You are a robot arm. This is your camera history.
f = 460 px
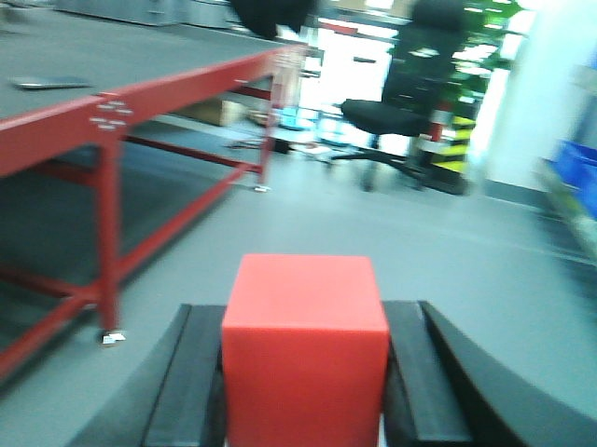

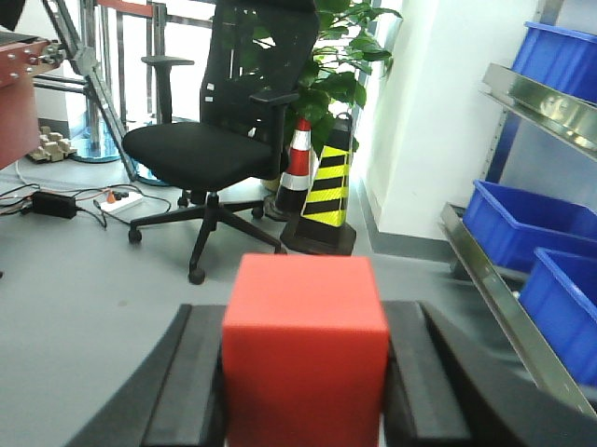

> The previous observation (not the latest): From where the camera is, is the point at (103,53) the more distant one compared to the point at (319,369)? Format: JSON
{"result": true}
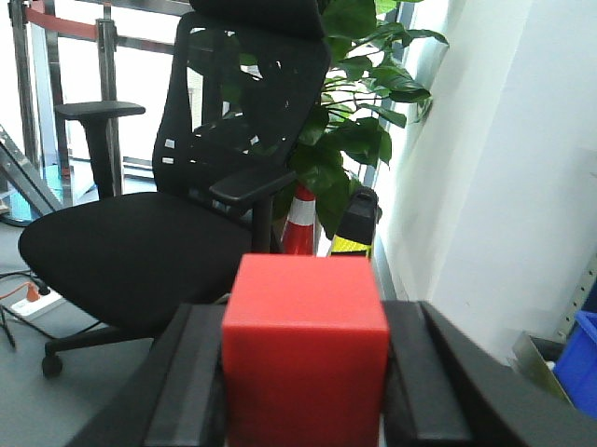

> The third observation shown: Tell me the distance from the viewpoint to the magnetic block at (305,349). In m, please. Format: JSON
{"result_m": 0.08}
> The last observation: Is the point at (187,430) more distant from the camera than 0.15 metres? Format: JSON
{"result": false}
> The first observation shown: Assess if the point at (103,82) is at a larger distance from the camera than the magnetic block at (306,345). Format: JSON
{"result": true}
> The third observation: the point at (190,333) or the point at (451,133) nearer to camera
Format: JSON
{"result": "point at (190,333)"}
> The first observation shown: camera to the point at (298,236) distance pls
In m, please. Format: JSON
{"result_m": 2.40}
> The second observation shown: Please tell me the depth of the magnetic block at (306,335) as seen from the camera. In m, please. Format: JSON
{"result_m": 0.08}
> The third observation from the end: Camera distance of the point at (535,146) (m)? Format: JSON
{"result_m": 3.33}
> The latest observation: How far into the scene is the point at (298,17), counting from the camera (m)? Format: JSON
{"result_m": 1.16}
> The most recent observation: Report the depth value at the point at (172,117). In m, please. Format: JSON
{"result_m": 1.40}
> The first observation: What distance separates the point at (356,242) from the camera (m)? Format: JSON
{"result_m": 2.44}
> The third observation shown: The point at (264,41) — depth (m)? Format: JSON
{"result_m": 1.27}
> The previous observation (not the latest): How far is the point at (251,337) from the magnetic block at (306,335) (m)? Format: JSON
{"result_m": 0.01}
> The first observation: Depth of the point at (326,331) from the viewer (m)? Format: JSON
{"result_m": 0.09}
